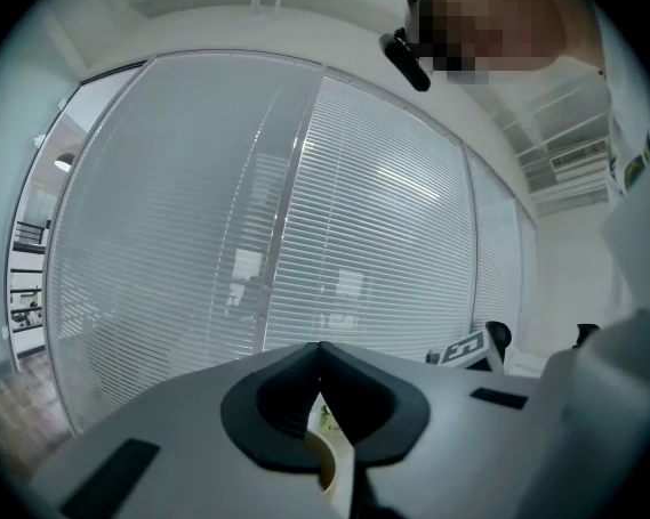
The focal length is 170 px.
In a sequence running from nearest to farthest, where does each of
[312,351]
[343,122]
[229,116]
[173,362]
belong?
[312,351] < [173,362] < [229,116] < [343,122]

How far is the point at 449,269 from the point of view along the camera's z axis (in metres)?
0.757

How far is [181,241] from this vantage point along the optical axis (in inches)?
17.21

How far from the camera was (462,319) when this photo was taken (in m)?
0.769

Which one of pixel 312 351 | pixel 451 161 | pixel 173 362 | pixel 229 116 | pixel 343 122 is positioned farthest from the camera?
pixel 451 161

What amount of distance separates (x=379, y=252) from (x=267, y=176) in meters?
0.491

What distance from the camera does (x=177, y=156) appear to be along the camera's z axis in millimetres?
444

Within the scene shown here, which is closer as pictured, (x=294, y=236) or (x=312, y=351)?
(x=312, y=351)

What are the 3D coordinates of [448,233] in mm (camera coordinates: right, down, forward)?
(633, -138, 777)

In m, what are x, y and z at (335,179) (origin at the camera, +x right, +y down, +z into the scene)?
(0.040, -0.303, 0.619)

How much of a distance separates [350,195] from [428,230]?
41.7cm

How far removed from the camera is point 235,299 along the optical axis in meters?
0.475

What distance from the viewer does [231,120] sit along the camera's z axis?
515mm

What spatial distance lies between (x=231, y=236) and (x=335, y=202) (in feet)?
1.224

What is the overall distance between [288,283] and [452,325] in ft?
2.790

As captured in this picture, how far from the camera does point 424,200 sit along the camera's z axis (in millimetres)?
746

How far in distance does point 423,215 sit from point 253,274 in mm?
759

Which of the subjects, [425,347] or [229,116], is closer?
[229,116]

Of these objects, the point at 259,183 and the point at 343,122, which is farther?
the point at 343,122

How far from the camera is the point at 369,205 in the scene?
0.650 meters

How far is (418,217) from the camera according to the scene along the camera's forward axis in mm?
722

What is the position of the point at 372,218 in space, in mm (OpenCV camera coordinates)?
(186, -160, 649)

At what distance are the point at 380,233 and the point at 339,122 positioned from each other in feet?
1.749
